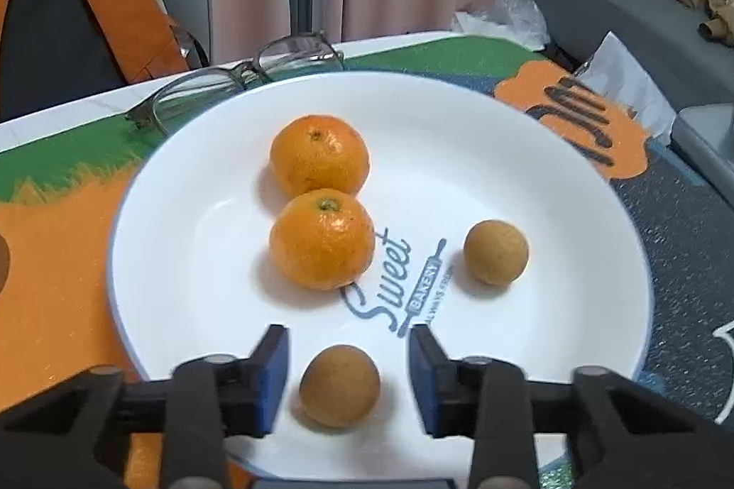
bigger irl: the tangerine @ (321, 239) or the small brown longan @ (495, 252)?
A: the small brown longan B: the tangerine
B
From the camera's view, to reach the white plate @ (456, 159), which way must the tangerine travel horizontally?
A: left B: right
B
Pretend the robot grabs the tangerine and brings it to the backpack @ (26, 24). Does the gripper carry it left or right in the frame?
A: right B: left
B
